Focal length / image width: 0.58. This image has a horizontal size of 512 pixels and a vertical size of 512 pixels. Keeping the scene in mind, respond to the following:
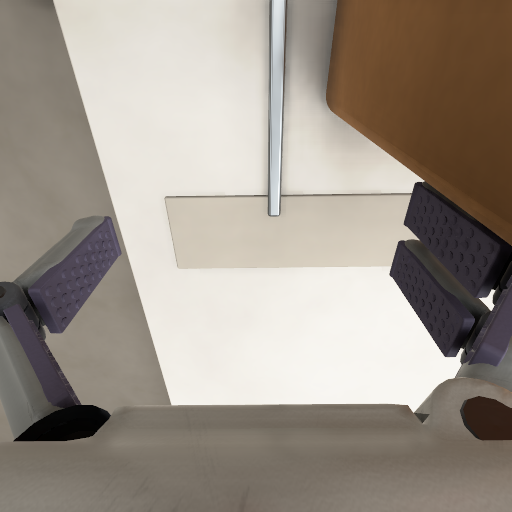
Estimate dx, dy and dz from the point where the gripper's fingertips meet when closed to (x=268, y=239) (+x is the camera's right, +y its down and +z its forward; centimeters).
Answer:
(1.1, -0.6, 16.9)

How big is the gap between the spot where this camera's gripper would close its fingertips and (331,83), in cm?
14.5

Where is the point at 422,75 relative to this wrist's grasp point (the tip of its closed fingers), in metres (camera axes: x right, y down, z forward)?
(0.051, -0.047, -0.035)

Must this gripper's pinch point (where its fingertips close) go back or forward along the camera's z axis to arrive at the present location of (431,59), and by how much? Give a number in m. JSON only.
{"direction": "back", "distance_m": 0.039}

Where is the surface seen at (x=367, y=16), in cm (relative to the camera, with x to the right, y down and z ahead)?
(5.2, -11.3, 14.3)

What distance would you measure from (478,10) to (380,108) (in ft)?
0.18

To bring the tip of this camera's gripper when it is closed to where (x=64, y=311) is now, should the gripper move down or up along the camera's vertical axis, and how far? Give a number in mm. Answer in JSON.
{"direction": "down", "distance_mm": 27}

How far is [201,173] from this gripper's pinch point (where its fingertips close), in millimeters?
157

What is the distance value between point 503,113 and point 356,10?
0.14 meters

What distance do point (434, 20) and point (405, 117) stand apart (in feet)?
0.09

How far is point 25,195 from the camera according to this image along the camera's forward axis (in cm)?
110.3

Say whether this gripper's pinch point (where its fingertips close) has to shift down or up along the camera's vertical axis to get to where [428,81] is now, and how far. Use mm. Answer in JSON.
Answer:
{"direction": "up", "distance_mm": 43}

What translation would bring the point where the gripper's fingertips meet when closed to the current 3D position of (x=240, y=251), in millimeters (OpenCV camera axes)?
(-17, 5, 177)

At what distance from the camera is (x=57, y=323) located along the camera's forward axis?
9.3 centimetres

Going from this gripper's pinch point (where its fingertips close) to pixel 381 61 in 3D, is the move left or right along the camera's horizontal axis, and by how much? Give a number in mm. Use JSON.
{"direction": "right", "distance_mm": 51}

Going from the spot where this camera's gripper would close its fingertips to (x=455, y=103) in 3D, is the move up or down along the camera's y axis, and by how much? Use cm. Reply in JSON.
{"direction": "up", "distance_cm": 3.0}

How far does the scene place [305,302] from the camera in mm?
348

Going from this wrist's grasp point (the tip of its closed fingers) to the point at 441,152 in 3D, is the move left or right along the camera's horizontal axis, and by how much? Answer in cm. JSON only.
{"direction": "right", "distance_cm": 5.1}

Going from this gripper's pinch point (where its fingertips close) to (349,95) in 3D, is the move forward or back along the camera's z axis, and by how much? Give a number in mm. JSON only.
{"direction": "forward", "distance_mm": 40}

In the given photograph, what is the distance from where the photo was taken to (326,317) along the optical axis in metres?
0.36
